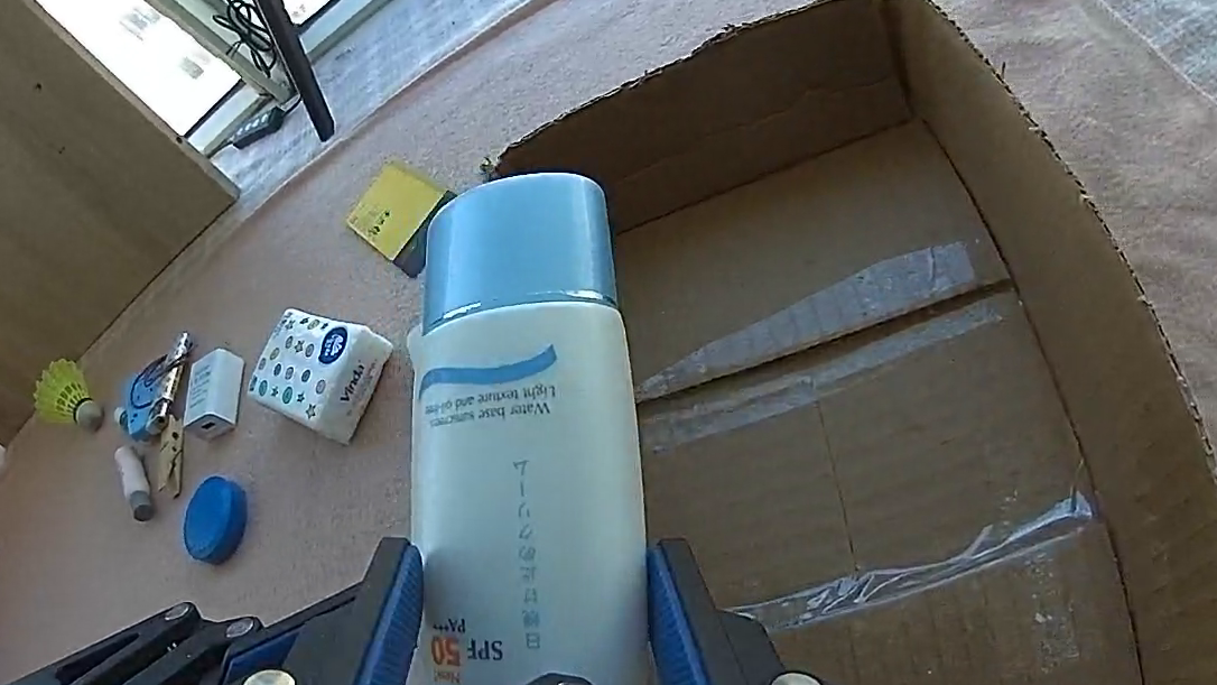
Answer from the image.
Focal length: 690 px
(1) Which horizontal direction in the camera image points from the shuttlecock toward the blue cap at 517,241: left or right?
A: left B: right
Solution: B
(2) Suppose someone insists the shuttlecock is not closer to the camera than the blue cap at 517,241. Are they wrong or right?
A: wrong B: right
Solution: B
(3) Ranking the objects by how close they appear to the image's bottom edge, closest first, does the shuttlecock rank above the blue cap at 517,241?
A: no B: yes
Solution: B
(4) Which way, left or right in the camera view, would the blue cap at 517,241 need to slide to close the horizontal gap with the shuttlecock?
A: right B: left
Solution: B
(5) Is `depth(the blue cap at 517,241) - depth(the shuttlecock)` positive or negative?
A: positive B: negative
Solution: B
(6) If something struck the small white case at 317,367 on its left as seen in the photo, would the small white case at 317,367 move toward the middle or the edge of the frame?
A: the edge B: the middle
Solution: B
